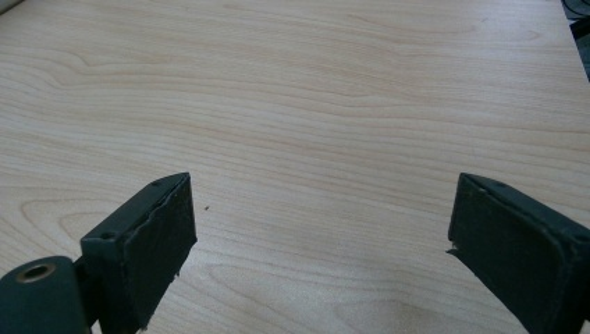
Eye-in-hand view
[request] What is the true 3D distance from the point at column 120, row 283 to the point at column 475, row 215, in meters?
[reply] around 0.090 m
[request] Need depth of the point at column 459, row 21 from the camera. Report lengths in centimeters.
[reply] around 23.5 cm
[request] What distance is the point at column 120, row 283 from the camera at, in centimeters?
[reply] around 6.1 cm
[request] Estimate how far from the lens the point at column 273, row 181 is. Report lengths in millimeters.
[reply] around 161 mm
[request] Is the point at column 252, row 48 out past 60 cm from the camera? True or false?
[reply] false
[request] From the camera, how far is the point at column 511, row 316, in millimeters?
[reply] around 117 mm
